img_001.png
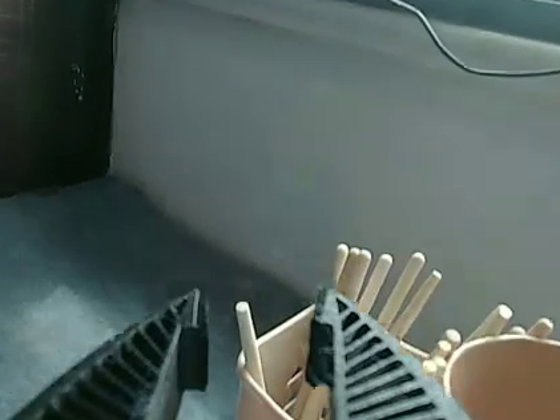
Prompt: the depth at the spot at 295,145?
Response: 53.6 cm

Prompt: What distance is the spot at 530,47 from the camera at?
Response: 35.6 cm

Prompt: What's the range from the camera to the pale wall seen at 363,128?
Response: 48.4 cm

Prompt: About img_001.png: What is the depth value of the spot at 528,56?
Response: 35.7 cm

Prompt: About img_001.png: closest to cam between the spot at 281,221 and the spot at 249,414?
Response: the spot at 249,414

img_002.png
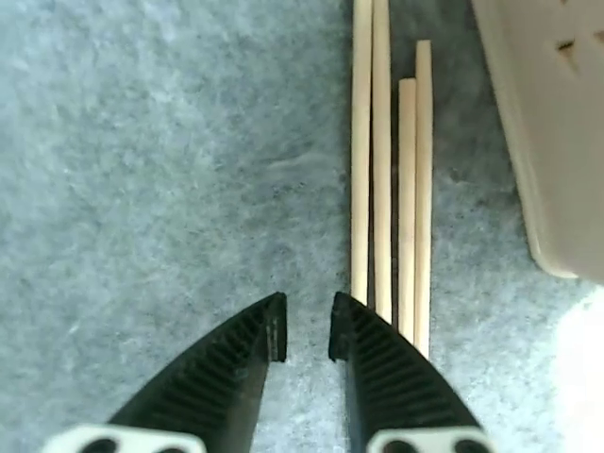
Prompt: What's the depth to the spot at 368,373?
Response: 9.3 cm

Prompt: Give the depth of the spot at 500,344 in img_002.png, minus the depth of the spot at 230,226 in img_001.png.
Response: -44.8 cm

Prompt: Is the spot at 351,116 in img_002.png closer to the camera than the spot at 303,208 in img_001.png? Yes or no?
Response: yes

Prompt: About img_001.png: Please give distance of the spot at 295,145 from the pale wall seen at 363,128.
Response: 7.5 cm

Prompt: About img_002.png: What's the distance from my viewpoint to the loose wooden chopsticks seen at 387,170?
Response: 14.4 cm

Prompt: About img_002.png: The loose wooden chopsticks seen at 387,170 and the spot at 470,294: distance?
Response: 6.1 cm

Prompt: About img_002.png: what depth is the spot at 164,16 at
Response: 12.9 cm

